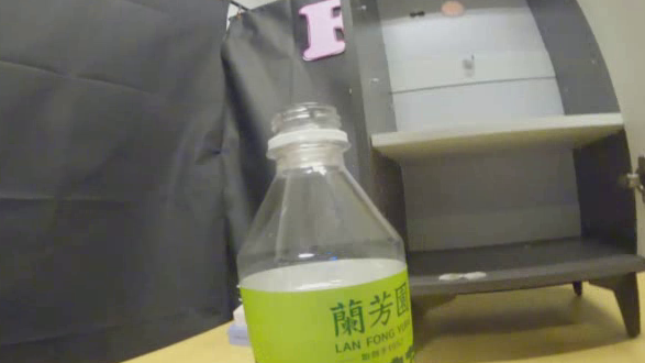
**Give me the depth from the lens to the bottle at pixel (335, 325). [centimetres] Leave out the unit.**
9.6

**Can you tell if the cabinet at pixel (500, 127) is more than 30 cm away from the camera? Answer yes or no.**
yes

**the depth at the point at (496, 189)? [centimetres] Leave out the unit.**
66.8

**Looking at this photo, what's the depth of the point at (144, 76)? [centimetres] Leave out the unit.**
105.6

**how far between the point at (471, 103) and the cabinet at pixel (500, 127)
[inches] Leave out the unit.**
13.0

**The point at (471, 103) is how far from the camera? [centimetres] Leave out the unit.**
70.6

